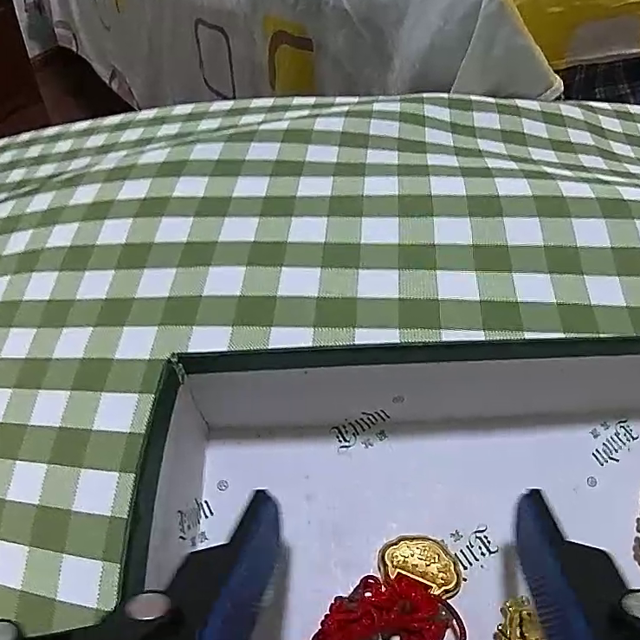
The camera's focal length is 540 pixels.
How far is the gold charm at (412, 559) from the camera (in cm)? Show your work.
Physical size ≈ 2.1 cm
Edge pixels: (381, 550), (461, 575)
Apparent size = √((461 - 381)² + (575 - 550)²) = 84 px
Distance = focal length · physical size / apparent size = 540 · 2.1 / 84 = 13.5 cm
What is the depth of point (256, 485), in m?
0.14
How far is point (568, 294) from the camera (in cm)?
19.4
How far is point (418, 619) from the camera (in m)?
0.12
